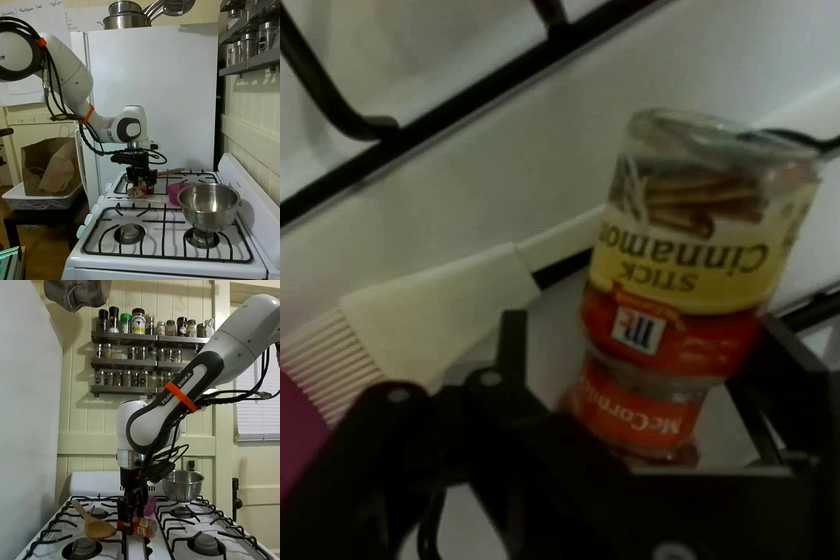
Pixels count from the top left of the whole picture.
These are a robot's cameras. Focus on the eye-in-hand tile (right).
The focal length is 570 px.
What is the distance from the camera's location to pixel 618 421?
0.164m

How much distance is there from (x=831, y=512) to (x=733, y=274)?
0.228 ft

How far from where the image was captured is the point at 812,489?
95 mm

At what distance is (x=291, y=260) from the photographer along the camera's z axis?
0.646 ft

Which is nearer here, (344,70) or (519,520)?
(519,520)

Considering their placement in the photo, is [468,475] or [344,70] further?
[344,70]

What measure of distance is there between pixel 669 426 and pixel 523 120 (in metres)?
0.102

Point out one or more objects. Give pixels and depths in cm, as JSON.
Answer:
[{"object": "jar", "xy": [687, 280], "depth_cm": 14.1}, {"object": "brush", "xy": [439, 304], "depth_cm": 19.3}]

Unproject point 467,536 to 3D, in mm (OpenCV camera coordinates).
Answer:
(-39, 107, 235)

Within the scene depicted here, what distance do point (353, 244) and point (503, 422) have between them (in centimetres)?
11.5

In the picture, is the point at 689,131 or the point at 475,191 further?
the point at 475,191

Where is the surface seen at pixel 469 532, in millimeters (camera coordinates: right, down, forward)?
(-38, 104, 234)

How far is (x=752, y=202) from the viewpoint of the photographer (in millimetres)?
131

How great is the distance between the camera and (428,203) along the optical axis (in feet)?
0.618

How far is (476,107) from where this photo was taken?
0.584 ft

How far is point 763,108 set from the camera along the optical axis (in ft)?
0.574

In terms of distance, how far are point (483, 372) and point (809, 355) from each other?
3.04 inches

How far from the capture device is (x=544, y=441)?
94mm
